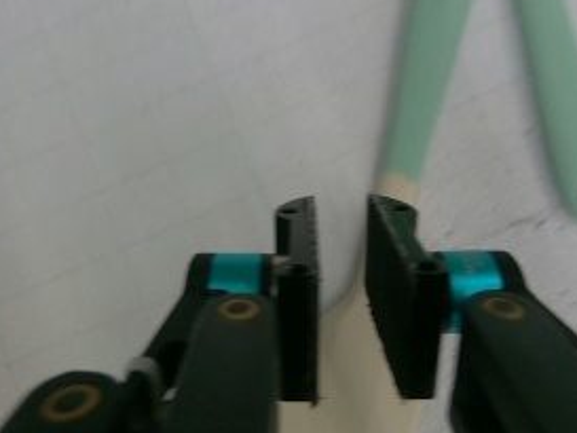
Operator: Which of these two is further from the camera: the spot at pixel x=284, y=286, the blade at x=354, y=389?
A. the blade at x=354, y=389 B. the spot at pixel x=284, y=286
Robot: A.
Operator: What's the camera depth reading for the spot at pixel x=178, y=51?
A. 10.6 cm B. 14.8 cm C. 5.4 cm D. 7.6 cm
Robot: B.
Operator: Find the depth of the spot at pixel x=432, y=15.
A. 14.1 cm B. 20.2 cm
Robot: A.
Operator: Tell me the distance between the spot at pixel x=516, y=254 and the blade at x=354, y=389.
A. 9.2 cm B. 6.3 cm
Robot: B.
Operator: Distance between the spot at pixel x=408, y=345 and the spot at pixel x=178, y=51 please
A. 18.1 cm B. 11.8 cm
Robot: B.
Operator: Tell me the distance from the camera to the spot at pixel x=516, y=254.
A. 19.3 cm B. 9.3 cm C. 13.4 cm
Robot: C.
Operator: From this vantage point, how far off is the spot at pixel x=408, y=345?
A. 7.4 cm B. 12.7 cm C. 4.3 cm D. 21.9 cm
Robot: A.
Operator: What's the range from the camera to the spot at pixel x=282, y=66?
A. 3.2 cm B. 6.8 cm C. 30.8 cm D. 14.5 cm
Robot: D.
